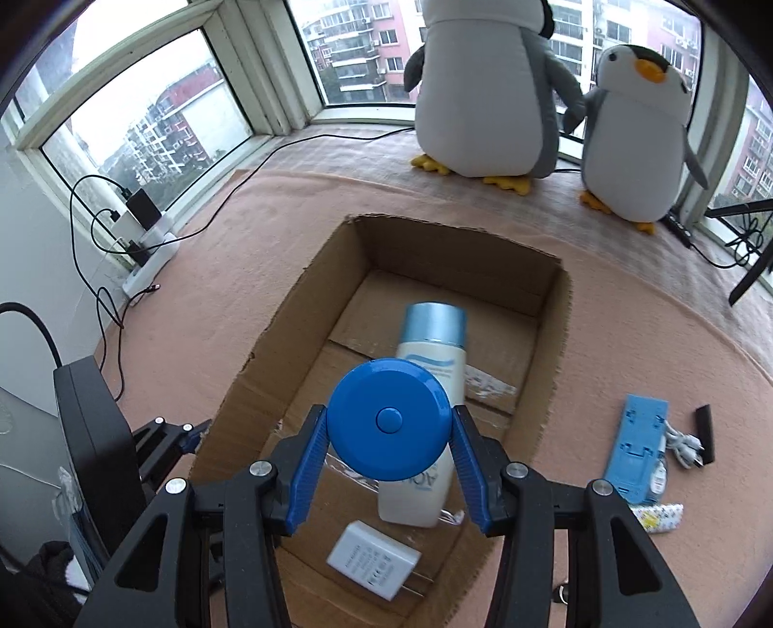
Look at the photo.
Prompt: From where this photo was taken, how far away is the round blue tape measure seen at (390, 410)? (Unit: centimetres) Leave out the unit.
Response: 11.1

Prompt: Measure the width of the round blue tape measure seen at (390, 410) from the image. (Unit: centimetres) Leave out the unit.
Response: 4.8

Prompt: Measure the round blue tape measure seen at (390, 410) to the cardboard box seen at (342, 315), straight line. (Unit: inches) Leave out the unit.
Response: 5.8

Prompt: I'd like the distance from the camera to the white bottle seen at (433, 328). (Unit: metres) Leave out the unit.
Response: 0.187

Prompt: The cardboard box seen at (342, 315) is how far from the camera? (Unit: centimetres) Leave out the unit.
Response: 24.6

